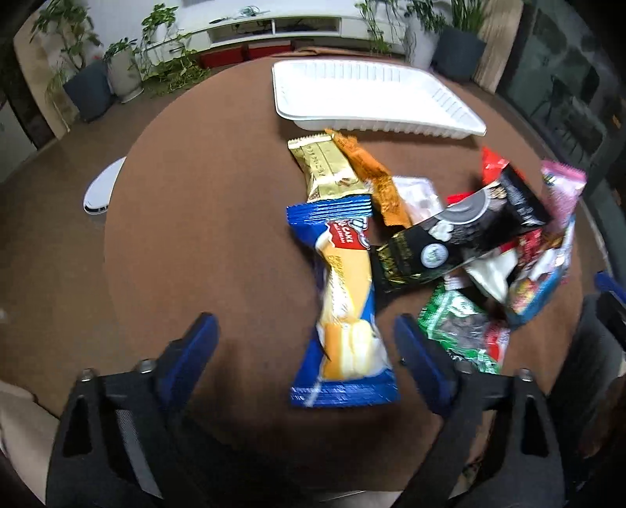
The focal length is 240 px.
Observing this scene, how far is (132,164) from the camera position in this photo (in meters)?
0.204

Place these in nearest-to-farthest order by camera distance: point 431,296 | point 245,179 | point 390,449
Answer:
point 390,449 → point 431,296 → point 245,179

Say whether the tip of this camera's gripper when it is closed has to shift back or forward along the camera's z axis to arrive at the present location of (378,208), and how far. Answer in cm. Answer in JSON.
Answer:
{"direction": "forward", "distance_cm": 3.1}

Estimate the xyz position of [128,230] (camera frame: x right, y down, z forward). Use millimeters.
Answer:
(-150, -17, 164)

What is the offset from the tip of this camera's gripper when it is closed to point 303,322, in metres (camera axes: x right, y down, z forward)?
(-0.001, 0.006, 0.004)

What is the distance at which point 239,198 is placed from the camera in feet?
0.576

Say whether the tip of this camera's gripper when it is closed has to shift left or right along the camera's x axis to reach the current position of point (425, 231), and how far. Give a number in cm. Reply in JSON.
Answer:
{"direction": "right", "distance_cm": 6.6}

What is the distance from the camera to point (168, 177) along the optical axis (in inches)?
7.47

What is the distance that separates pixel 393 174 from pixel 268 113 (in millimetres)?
151

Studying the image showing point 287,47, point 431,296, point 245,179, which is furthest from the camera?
point 287,47

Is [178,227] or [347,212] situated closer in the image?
[347,212]

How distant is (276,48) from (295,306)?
1901mm

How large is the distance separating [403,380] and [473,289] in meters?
0.080

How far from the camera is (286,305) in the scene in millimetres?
139

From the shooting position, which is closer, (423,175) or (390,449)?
(390,449)

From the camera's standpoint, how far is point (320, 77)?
0.256 meters

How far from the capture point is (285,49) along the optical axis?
1.297 metres

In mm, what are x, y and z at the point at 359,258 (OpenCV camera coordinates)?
(28, 4, 124)

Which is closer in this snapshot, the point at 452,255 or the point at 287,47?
the point at 452,255

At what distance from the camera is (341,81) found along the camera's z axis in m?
0.259

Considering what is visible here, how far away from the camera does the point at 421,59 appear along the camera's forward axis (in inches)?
48.63

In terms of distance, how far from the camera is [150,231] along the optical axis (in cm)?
16.3

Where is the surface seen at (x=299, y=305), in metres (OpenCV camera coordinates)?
(-0.004, 0.032, 0.139)

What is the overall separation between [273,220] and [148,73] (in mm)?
1945

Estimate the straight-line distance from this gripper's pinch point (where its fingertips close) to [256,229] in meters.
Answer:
0.068

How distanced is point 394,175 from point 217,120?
7.82 inches

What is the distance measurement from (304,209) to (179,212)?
0.103 m
